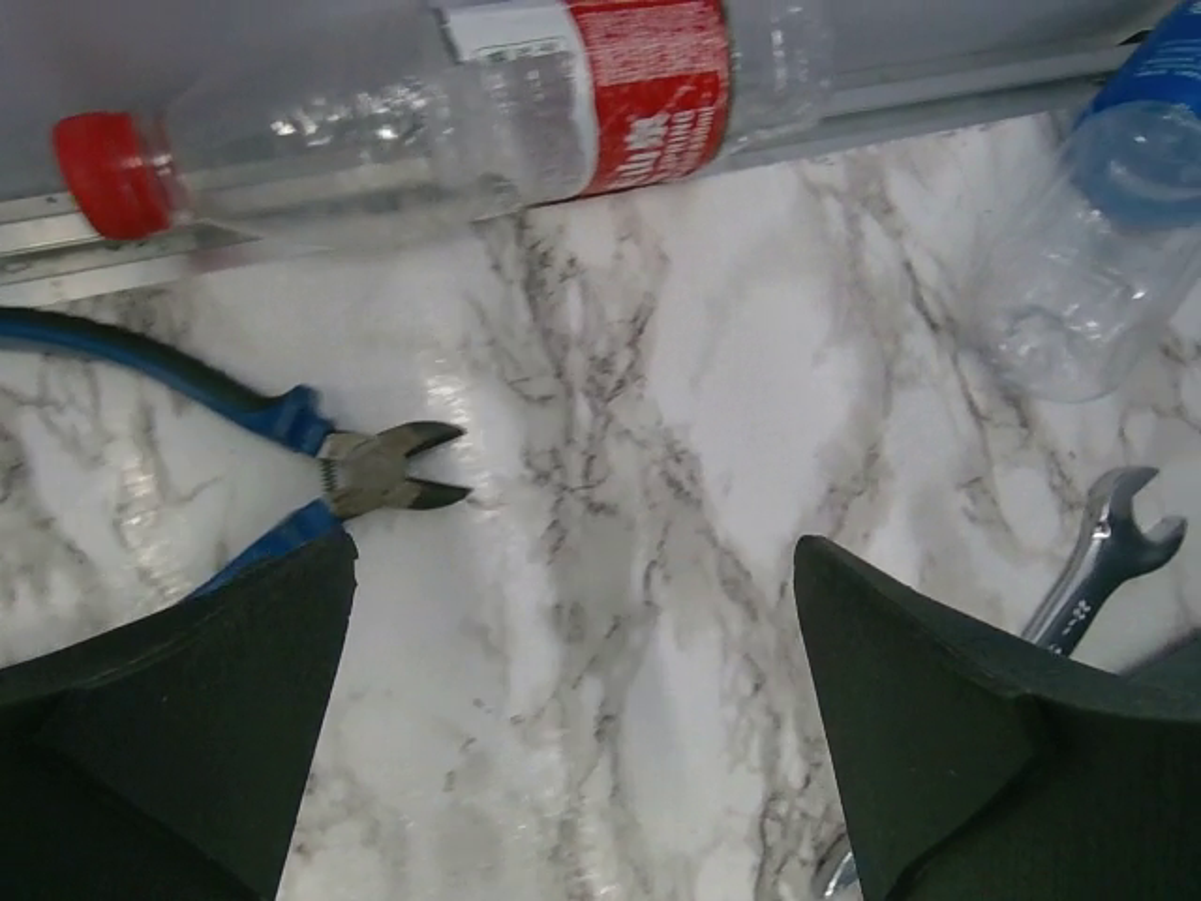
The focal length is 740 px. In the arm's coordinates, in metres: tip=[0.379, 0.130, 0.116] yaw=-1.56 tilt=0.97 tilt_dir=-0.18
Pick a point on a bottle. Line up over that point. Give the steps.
Bottle: at (389, 126)
Where the gripper would land: (507, 537)
Gap right in the picture ≈ -0.040 m
Gap up in the picture ≈ 0.113 m
Picture right, in the arm's axes = (cos(yaw), sin(yaw)) = (cos(-1.56), sin(-1.56)) = (0.011, -1.000)
Picture up, in the arm's axes = (-sin(yaw), cos(yaw)) = (1.000, 0.011)
Move = gap right · picture right + gap up · picture up = -0.040 · (0.011, -1.000) + 0.113 · (1.000, 0.011) = (0.113, 0.041) m
New position = tip + move = (0.379, 0.130) + (0.113, 0.041) = (0.492, 0.171) m
Length of the move = √(0.113² + 0.041²) = 0.120 m
Lined up to begin with (within 0.02 m)? 0.120 ≥ 0.02, so no
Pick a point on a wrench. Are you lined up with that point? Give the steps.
Wrench: at (1115, 552)
Where the gripper would land: (507, 537)
Gap right in the picture ≈ 0.246 m
Gap up in the picture ≈ -0.010 m
Picture right, in the arm's axes = (cos(yaw), sin(yaw)) = (cos(-1.56), sin(-1.56)) = (0.011, -1.000)
Picture up, in the arm's axes = (-sin(yaw), cos(yaw)) = (1.000, 0.011)
Move = gap right · picture right + gap up · picture up = 0.246 · (0.011, -1.000) + (-0.010) · (1.000, 0.011) = (-0.007, -0.246) m
New position = tip + move = (0.379, 0.130) + (-0.007, -0.246) = (0.372, -0.116) m
Length of the move = √((-0.007)² + (-0.246)²) = 0.246 m
Lined up (within 0.02 m)? 0.246 ≥ 0.02, so no
